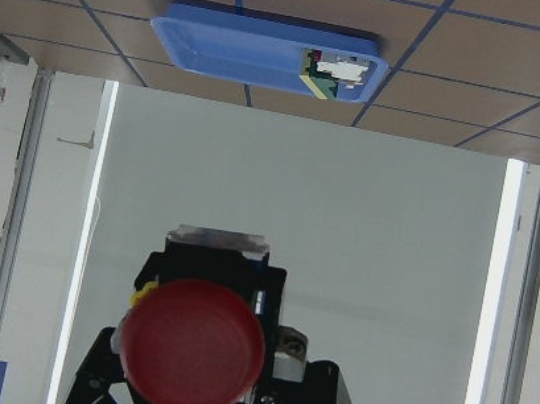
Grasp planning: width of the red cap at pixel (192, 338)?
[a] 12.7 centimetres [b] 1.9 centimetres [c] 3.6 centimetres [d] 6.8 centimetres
c
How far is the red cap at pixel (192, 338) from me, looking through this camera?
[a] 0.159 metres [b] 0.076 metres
a
